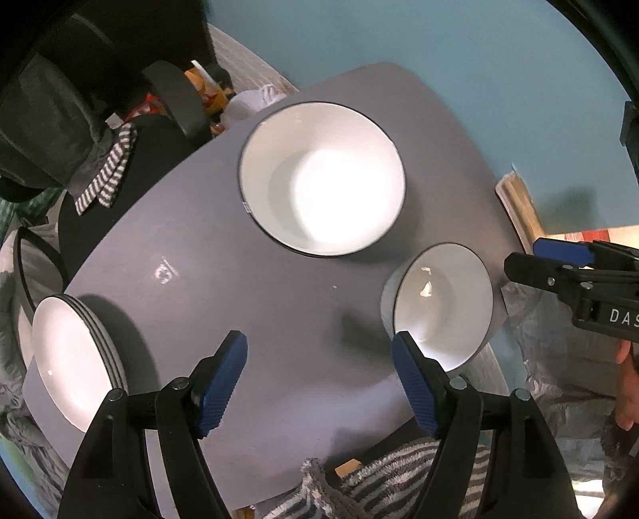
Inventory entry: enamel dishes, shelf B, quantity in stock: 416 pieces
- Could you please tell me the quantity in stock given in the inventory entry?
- The quantity in stock is 416 pieces.
- Compare the depth of the small bowl at pixel x=443, y=303 and the spot at pixel x=263, y=89. Which is farther? Reply in plain English.
- Of the small bowl at pixel x=443, y=303 and the spot at pixel x=263, y=89, the one sitting further away is the spot at pixel x=263, y=89.
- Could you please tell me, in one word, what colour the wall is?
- Blue
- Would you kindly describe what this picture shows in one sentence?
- Black gripper fingers with blue pads reach over a grey table holding white dishes with dark rims, with a chair, some fabric and other clutter around it.
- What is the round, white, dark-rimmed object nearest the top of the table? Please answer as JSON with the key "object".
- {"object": "bowl"}
